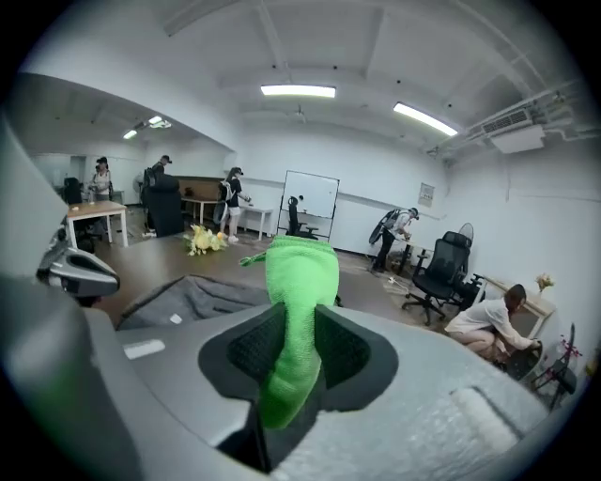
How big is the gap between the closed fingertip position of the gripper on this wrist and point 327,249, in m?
0.053

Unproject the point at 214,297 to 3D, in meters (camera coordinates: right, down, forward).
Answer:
(-0.206, 0.151, 0.294)

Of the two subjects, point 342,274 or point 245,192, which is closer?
point 342,274

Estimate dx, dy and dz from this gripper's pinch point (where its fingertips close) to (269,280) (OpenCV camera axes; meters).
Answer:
(-0.018, -0.015, 0.006)

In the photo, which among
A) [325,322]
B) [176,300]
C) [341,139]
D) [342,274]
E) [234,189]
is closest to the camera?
[325,322]

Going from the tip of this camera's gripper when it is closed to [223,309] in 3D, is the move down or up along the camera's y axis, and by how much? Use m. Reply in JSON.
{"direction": "down", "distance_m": 0.113}

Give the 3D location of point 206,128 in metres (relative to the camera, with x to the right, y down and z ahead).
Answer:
(-1.829, -2.058, 2.065)

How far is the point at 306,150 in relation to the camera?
310.9 cm

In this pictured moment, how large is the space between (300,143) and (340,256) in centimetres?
285.1

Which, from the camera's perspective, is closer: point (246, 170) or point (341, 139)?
point (341, 139)

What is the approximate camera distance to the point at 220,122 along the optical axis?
2.328 m

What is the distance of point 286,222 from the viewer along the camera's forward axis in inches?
137.91

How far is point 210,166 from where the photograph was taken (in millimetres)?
3498

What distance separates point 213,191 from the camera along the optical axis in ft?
12.075

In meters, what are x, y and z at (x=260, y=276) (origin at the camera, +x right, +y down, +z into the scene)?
(-0.152, 0.162, 0.519)

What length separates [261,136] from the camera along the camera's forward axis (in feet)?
10.410

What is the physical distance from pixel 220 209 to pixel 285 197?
1.406 m

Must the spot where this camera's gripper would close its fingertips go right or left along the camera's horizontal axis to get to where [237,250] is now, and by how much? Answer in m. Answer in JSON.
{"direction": "left", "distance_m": 0.324}

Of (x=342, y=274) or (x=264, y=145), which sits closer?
(x=342, y=274)

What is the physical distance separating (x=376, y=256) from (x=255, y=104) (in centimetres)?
465.5

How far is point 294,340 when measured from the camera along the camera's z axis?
0.091 meters

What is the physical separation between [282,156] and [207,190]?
247.2 cm

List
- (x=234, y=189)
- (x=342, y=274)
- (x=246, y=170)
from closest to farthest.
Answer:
1. (x=342, y=274)
2. (x=234, y=189)
3. (x=246, y=170)

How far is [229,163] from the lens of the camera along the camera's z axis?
10.780ft

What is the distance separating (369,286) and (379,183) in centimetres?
316.0

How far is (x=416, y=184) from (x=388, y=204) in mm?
908

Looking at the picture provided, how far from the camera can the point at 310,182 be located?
9.843ft
